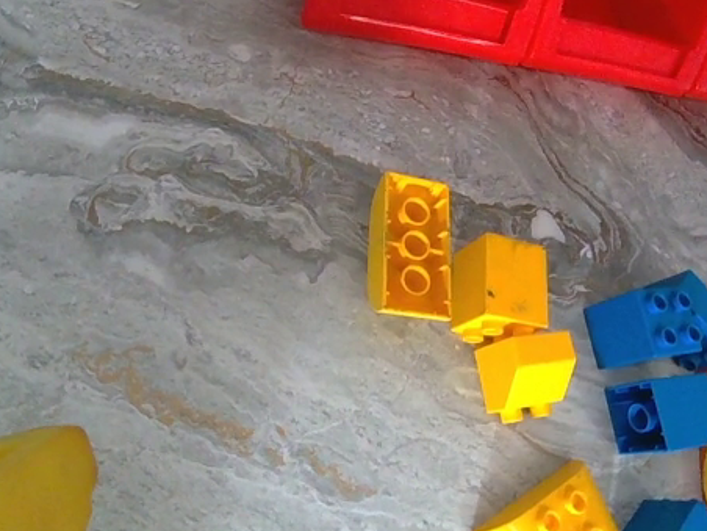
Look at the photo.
[request] Trimming one side off the image so that the blue lego near (670, 318) is cut out, which side goes, the left or right?
[reply] right
[request] Which side of the blue brick near (659, 412) do I put my fingers on to slide it farther from the gripper, right or left, in the camera view?
[reply] left
